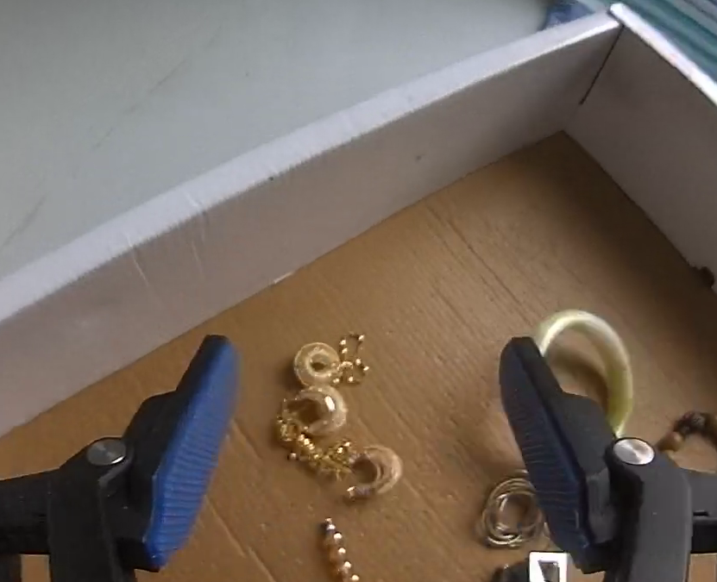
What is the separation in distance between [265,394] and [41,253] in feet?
0.494

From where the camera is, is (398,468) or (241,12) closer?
(398,468)

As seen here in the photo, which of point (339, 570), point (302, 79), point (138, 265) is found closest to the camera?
point (138, 265)

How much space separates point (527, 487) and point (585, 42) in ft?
0.764

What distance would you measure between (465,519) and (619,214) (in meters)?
0.213

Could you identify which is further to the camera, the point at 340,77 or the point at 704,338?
the point at 340,77

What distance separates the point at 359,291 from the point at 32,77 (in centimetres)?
29.2

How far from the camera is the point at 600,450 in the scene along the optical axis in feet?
0.237

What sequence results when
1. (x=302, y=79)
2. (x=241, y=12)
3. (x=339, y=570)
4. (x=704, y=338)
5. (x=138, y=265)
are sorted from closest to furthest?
(x=138, y=265) → (x=339, y=570) → (x=704, y=338) → (x=302, y=79) → (x=241, y=12)

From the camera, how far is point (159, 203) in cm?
17.1

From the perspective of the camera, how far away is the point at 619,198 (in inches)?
12.57

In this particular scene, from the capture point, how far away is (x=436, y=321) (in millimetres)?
267

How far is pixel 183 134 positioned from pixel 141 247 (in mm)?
164

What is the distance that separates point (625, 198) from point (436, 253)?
0.480 ft

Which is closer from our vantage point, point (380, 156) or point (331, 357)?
point (380, 156)

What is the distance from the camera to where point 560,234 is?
0.982 ft

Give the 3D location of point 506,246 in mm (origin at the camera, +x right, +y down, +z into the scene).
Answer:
(83, -24, 291)

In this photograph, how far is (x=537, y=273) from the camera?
0.935 ft

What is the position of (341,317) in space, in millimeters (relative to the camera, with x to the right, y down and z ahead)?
(-8, 13, 262)

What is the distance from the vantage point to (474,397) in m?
0.250

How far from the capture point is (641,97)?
27.8cm

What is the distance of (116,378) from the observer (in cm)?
23.5

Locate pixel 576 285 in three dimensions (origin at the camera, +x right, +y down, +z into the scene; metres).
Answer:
(0.123, 0.000, 0.285)
